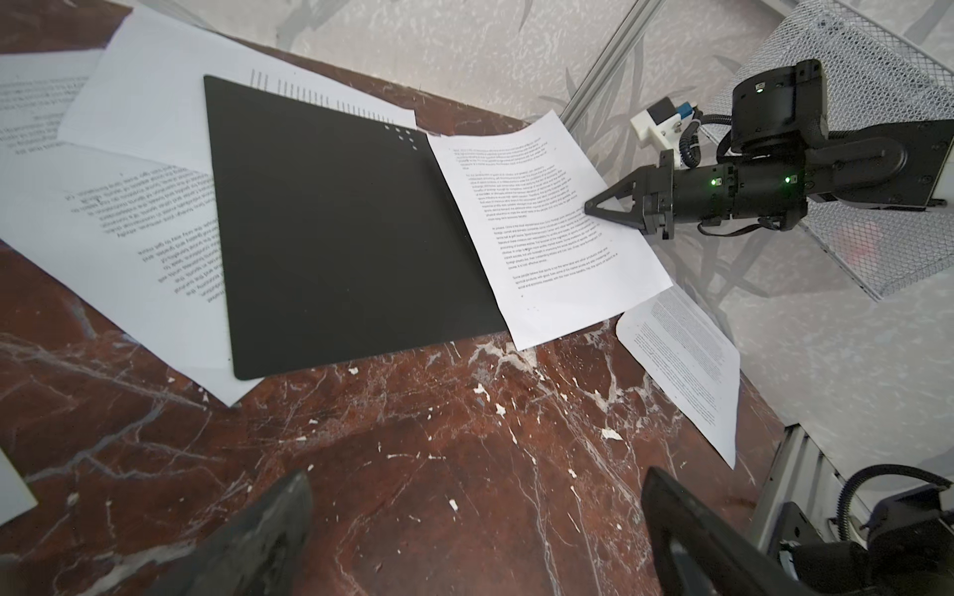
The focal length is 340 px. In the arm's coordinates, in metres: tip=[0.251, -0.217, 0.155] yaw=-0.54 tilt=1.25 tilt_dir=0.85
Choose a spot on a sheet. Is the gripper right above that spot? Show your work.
Sheet: at (571, 267)
Going straight down, the gripper lands at: (351, 557)
Error right in the picture ~ 0.195 m
Error up in the picture ~ 0.276 m
Picture right, in the arm's axes = (cos(yaw), sin(yaw)) = (cos(-0.54), sin(-0.54)) = (0.858, -0.514)
Picture up, in the arm's axes = (-sin(yaw), cos(yaw)) = (0.514, 0.858)
Move = error right * picture right + error up * picture up = 0.195 * (0.858, -0.514) + 0.276 * (0.514, 0.858) = (0.309, 0.137) m
New position = tip + move = (0.251, -0.217) + (0.309, 0.137) = (0.560, -0.080) m
Distance to move = sqrt(0.309**2 + 0.137**2) = 0.338 m
Lined up (within 0.02 m)? 0.338 >= 0.02, so no
